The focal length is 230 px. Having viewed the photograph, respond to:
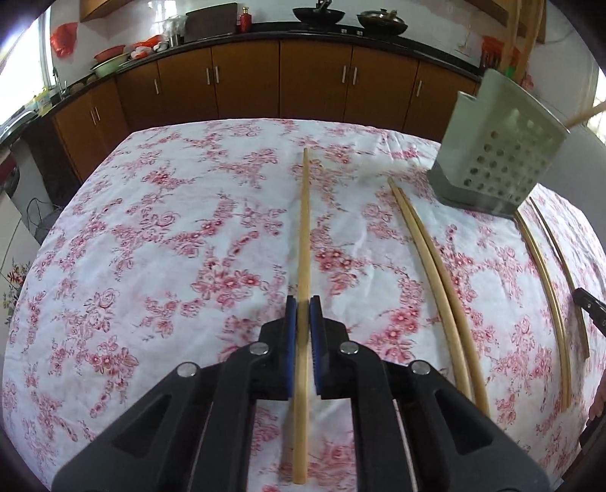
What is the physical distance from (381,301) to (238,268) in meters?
0.092

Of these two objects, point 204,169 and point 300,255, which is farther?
point 204,169

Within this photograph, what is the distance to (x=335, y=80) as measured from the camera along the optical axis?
1.010 meters

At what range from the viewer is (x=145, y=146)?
0.247 m

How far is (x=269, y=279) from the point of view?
14.0 centimetres

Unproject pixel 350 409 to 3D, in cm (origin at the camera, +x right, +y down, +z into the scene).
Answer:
(2.5, 8.2, 9.5)

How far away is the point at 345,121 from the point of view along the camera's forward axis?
120.9 centimetres

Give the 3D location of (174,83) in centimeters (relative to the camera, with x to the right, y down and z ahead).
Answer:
(-76.5, -98.0, 98.2)

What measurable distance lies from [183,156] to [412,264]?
0.252 metres

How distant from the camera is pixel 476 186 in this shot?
17.5 cm

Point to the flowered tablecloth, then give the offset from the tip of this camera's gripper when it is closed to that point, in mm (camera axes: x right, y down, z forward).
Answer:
(170, 246), offset (-94, -35, 19)

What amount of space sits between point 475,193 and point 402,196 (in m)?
0.085

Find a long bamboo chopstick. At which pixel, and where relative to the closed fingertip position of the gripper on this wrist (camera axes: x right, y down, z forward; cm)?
[304, 226], offset (0.2, -4.9, 3.4)

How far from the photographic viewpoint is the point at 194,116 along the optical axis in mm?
1182

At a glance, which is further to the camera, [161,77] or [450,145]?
[161,77]

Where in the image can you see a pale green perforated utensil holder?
[496, 151]

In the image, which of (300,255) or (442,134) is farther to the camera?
(442,134)

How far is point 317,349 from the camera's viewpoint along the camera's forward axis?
0.266 feet

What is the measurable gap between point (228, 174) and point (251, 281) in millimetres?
115

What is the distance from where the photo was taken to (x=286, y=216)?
0.172 metres
